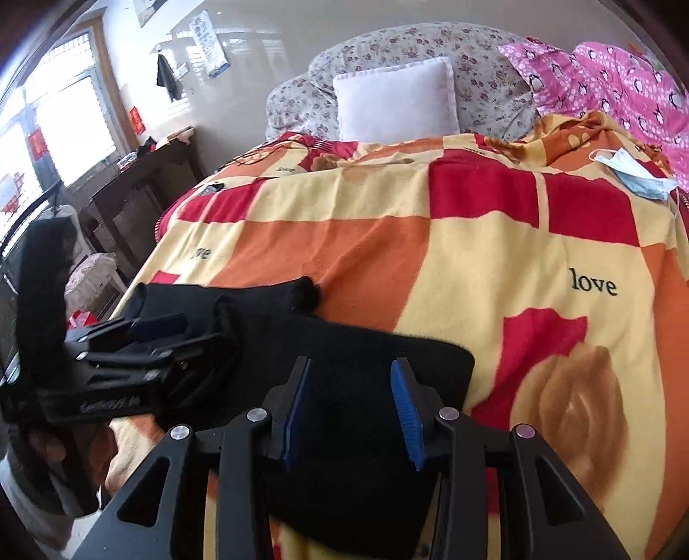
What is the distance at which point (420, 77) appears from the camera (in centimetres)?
55.5

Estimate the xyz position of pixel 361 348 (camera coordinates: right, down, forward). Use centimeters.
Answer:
(0.6, 2.9, 14.4)

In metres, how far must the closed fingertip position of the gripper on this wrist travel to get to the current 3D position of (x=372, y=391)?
0.016

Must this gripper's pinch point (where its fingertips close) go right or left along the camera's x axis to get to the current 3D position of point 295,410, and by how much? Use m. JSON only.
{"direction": "left", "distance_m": 0.019}

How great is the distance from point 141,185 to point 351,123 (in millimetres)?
2250

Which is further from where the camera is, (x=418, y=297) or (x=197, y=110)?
(x=197, y=110)

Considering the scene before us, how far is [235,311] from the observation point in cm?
17.2

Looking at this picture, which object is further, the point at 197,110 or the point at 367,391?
the point at 197,110

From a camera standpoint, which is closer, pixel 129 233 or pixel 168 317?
pixel 168 317

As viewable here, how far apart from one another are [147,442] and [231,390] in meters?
0.122

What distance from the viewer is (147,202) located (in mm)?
1863

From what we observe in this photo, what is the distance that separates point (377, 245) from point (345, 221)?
0.057m

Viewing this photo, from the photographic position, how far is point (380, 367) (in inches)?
5.38

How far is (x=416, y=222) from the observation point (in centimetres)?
24.9

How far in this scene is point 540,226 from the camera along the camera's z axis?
19.7 cm

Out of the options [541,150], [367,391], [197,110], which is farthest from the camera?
[197,110]

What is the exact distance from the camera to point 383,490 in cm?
10.2

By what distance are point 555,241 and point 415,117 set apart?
1.956 feet

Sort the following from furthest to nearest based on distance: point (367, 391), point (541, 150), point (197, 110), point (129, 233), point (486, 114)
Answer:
point (129, 233) > point (197, 110) > point (486, 114) > point (541, 150) > point (367, 391)

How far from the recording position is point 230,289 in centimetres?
23.6

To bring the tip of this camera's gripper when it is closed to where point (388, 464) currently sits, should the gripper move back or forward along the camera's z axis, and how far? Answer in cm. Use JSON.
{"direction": "back", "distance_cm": 2.0}

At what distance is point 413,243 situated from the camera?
0.242 meters

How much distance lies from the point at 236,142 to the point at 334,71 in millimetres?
960

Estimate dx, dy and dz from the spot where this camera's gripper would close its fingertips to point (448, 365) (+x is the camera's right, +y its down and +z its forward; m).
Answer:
(0.051, 0.000, 0.001)

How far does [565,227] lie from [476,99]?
2.347ft

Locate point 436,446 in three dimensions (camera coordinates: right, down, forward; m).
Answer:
(0.026, 0.044, 0.067)

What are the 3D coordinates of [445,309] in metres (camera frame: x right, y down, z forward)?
(0.071, 0.010, 0.188)
